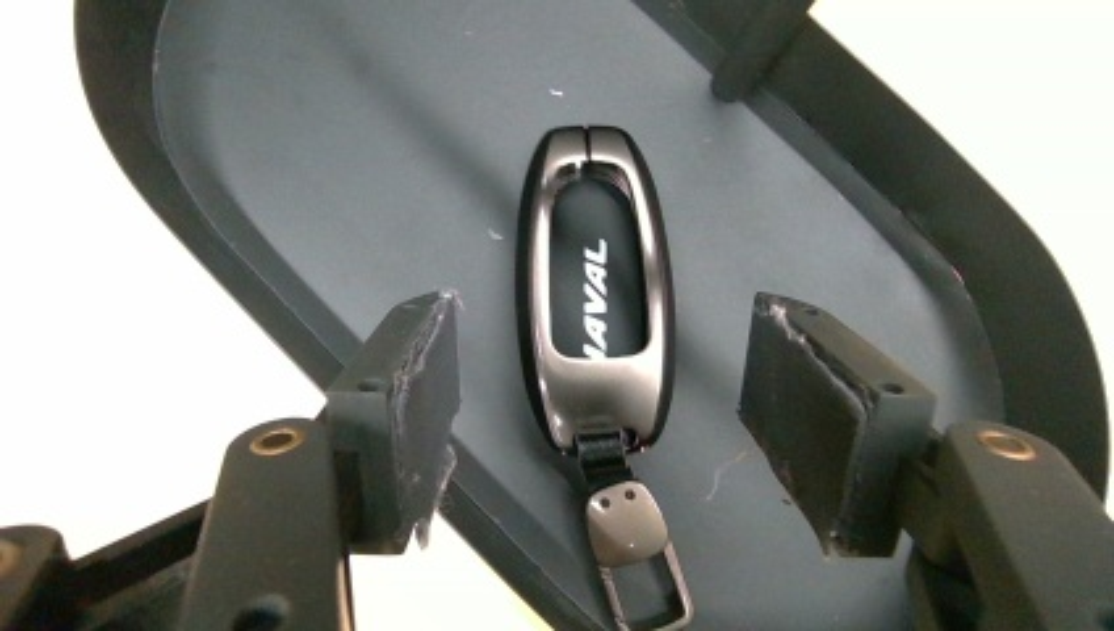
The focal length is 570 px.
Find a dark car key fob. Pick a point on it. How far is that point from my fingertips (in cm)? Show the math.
Where the fingertips would meet: at (601, 348), depth ~ 11.2 cm
Dark car key fob: at (592, 287), depth ~ 15.2 cm
Ahead = object depth - fingertip depth = 15.2 - 11.2 = 4.0 cm
Right of the fingertips ~ 0.1 cm
Down from the fingertips ~ -1.4 cm
Straight-line distance = sqrt(ahead**2 + right**2 + down**2) = sqrt(4.0**2 + 0.1**2 + (-1.4)**2) = 4.2 cm
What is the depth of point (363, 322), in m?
0.160
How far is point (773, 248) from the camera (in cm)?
17.1
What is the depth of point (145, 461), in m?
0.155
